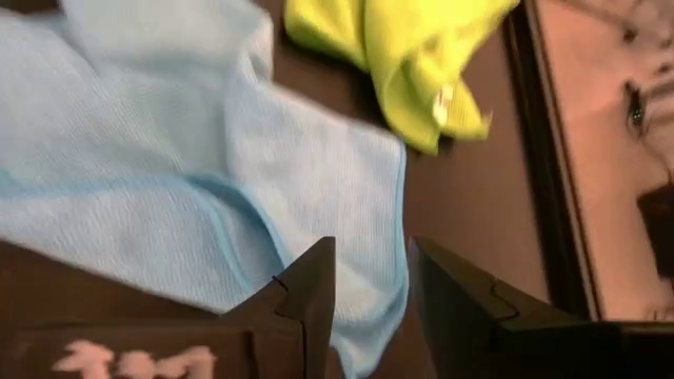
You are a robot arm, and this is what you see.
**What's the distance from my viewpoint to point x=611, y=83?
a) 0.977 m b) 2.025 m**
b

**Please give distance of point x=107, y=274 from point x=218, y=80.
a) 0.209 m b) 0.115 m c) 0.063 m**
b

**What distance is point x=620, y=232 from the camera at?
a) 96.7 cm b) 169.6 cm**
b

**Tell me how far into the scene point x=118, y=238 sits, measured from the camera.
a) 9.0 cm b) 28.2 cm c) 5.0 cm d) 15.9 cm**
d

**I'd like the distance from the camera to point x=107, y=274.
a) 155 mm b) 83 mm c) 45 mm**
a

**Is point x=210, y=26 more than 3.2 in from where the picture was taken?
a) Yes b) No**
a

